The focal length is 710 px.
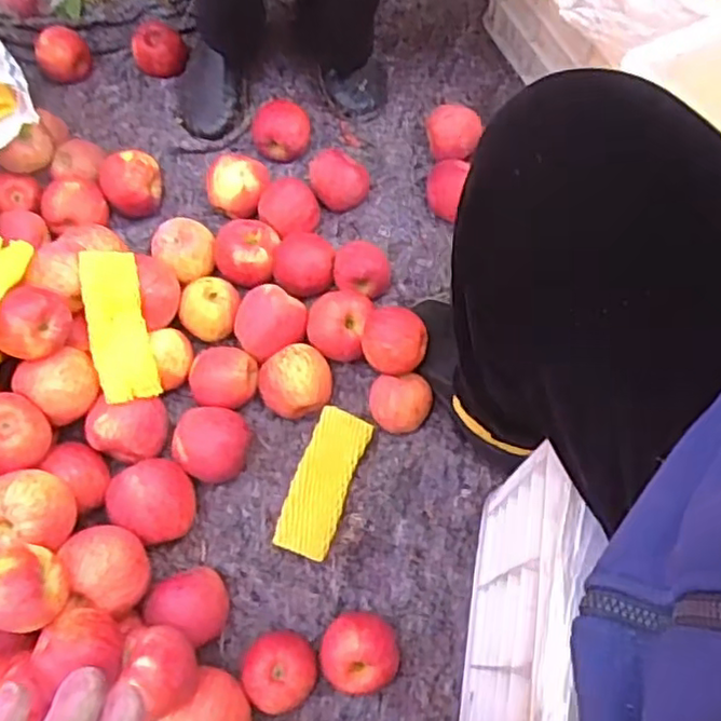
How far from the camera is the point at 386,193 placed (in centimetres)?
86.8

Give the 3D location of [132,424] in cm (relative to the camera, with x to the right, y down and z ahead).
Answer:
(-23.2, 6.5, 71.8)

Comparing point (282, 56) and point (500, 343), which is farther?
point (282, 56)

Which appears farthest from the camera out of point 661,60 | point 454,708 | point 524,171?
point 454,708

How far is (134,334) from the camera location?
0.730 metres

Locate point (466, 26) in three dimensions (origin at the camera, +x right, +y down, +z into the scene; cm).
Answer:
(14.4, -45.4, 95.9)

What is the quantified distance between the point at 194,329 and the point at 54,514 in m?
0.251

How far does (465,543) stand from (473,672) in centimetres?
12.8

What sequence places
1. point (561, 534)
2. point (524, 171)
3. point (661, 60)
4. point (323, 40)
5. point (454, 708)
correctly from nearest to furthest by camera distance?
point (524, 171), point (561, 534), point (661, 60), point (454, 708), point (323, 40)

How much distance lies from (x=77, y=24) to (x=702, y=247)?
93.6 cm

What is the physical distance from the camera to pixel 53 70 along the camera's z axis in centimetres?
95.4

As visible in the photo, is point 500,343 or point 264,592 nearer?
point 500,343

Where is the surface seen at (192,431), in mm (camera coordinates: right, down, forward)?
(-175, 74, 735)

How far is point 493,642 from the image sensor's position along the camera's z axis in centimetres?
60.3

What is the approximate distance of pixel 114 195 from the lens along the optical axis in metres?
0.848

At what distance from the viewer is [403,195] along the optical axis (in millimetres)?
867

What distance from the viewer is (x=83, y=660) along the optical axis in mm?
584

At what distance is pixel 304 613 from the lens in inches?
28.65

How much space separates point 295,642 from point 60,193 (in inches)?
22.57

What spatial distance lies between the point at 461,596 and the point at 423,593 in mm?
41

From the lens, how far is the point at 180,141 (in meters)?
0.914

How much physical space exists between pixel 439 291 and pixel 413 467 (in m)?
0.211

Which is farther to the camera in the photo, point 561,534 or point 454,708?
point 454,708
